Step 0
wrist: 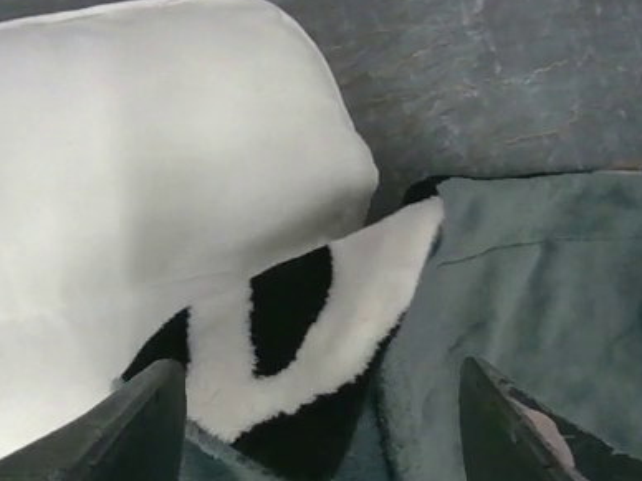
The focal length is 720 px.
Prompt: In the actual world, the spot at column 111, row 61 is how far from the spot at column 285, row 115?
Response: ~0.067 metres

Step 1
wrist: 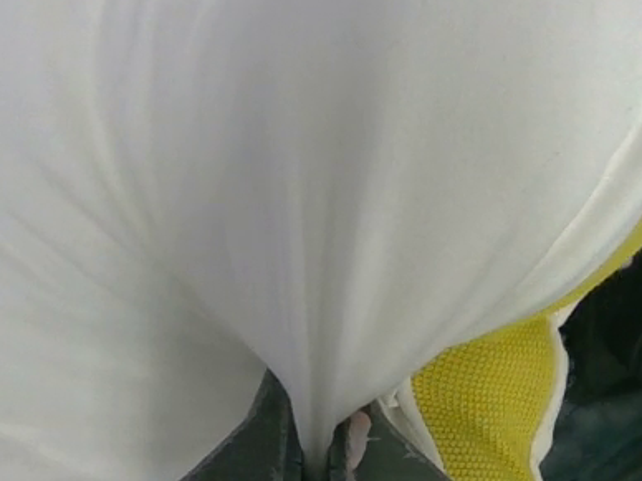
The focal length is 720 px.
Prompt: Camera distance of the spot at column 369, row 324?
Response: ~0.121 metres

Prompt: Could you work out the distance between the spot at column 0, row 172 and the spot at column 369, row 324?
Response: ~0.134 metres

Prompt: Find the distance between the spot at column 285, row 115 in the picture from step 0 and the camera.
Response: ~0.279 metres

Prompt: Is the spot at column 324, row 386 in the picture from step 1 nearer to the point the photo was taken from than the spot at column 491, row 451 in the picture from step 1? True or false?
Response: True

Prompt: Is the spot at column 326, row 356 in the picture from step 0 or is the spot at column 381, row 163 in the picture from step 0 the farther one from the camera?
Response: The spot at column 381, row 163 in the picture from step 0

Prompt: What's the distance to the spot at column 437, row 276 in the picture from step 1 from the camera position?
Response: ~0.123 metres

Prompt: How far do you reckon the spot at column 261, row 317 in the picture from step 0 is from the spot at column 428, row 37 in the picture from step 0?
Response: ~0.227 metres

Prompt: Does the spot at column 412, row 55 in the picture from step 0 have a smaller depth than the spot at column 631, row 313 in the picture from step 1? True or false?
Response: False

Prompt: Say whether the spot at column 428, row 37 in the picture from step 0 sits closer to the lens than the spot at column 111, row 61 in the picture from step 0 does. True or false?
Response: False

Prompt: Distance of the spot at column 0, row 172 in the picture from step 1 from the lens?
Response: ~0.204 metres

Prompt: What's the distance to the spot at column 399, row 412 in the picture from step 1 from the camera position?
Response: ~0.126 metres

